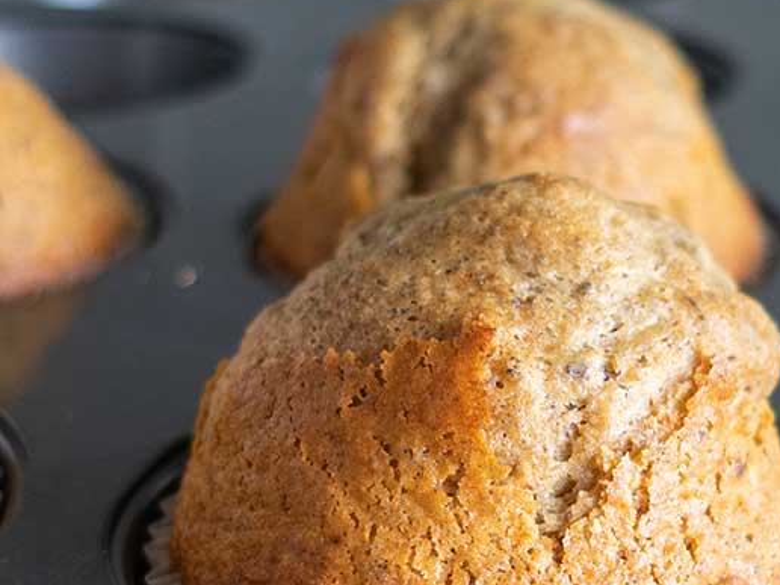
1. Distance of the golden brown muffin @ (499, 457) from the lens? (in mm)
Estimated at 263 mm.
